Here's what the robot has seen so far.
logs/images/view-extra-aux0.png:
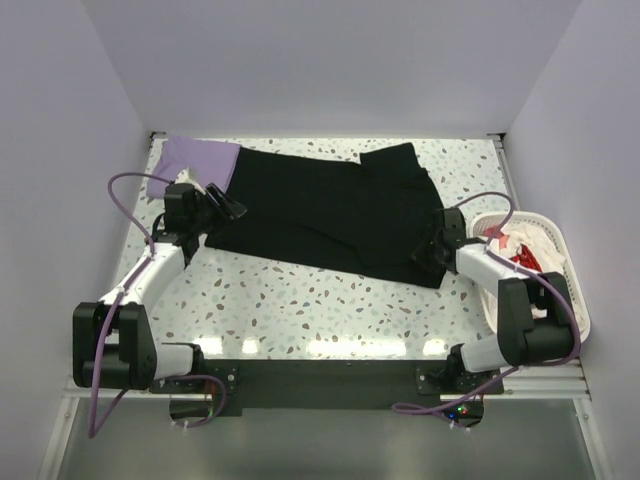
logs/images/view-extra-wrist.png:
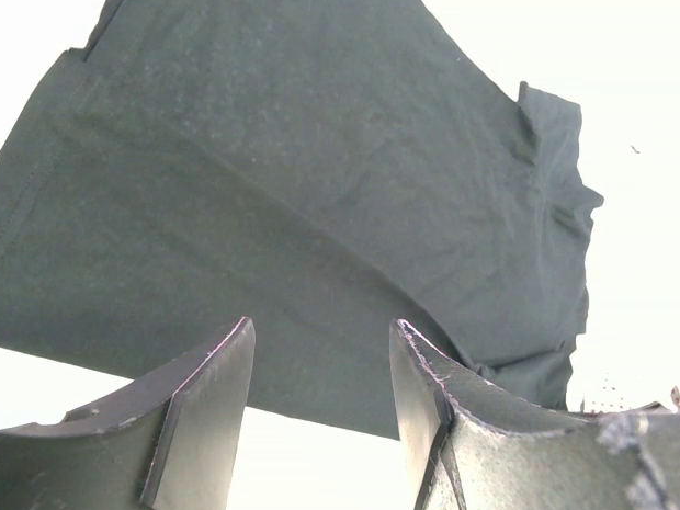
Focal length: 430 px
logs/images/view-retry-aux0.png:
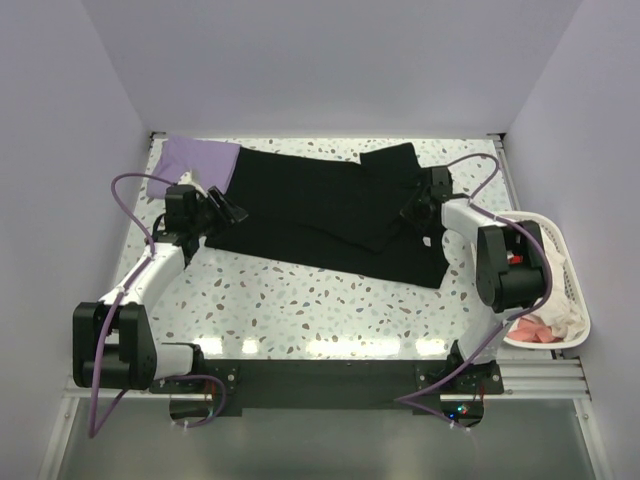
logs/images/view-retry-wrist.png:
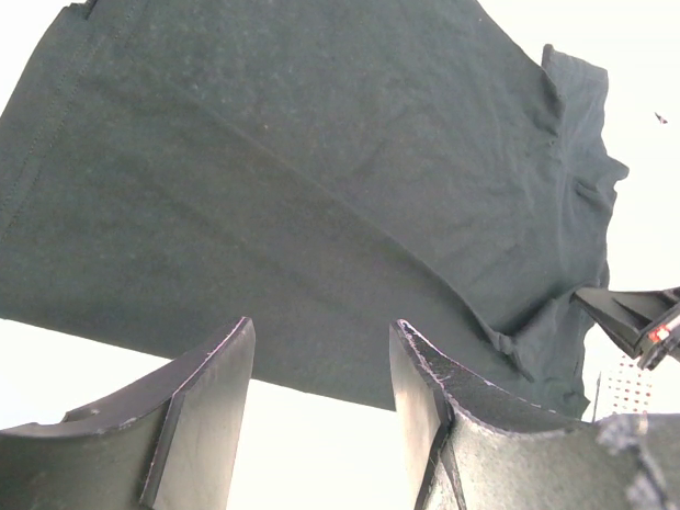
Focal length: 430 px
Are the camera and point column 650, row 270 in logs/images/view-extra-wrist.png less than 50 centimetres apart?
No

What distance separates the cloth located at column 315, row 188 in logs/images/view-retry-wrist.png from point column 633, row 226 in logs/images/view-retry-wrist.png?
61.6 centimetres

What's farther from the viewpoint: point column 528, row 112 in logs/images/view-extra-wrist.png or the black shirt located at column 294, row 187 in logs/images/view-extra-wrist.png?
Point column 528, row 112 in logs/images/view-extra-wrist.png

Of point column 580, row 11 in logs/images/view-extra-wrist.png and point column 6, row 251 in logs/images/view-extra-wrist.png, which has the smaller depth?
Point column 6, row 251 in logs/images/view-extra-wrist.png

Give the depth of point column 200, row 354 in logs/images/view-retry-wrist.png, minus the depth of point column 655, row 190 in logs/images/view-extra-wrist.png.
-67.7 centimetres

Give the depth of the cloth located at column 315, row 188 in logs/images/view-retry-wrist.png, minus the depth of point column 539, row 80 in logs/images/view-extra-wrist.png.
-23.8 centimetres

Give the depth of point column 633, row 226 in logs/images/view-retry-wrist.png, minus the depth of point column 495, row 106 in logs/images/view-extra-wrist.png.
21.2 centimetres

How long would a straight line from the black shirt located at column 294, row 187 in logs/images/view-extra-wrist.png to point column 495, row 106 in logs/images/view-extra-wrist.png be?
28.1 centimetres

